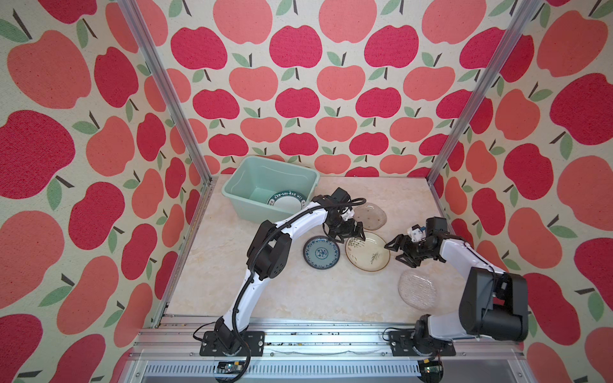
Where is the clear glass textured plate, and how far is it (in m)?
(419, 289), 0.869 m
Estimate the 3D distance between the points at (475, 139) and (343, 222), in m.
0.66
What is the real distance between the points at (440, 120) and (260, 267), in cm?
97.4
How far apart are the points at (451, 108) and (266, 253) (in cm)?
95.7
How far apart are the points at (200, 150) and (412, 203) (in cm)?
106.3
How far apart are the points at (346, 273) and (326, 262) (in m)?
0.09
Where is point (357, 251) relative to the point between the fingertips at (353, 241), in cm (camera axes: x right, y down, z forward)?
2.2, 4.8, 4.4
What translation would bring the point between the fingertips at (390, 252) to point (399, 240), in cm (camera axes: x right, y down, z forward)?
0.6, -6.0, -7.3
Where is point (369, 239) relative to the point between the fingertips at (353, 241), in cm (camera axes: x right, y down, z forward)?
7.9, 0.7, 6.8
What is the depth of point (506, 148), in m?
0.80
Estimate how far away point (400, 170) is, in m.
1.25
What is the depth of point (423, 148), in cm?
113.6
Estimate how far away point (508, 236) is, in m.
0.79
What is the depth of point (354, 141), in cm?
111.1
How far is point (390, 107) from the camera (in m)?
0.99
